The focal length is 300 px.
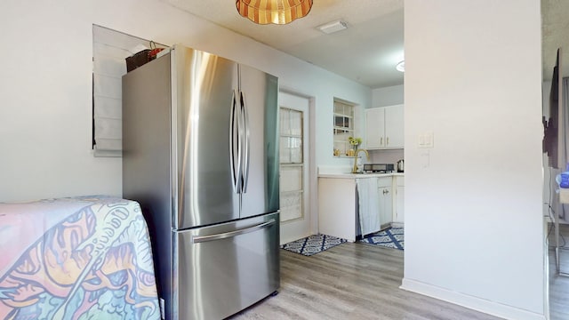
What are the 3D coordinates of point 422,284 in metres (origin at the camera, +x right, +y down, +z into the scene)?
(1.10, 0.99, 2.39)

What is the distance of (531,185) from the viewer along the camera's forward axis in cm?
196

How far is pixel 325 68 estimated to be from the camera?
173 inches

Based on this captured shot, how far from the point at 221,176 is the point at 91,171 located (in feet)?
3.20

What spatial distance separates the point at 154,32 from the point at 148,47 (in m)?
0.16

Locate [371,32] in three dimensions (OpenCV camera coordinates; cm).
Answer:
(92, -135, 319)

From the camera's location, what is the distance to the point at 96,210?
1.62 m

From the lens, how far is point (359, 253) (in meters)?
3.46

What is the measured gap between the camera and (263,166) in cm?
229

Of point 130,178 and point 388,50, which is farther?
point 388,50

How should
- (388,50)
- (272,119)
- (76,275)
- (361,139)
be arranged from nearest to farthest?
(76,275) → (272,119) → (388,50) → (361,139)

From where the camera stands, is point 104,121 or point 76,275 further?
point 104,121

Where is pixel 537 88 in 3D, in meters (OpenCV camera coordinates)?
(1.63, -0.46, 1.94)

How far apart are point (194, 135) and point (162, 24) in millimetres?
1299

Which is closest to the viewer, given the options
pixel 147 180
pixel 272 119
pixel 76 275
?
pixel 76 275

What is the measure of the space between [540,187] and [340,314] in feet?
5.07

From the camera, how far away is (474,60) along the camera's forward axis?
2.17 meters

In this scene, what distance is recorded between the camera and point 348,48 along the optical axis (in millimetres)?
3660

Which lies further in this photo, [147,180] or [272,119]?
[272,119]

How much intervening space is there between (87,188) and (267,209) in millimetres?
1284

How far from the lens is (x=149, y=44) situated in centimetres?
244

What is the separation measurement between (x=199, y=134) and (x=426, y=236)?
6.19 ft

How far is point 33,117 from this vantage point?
1918 mm
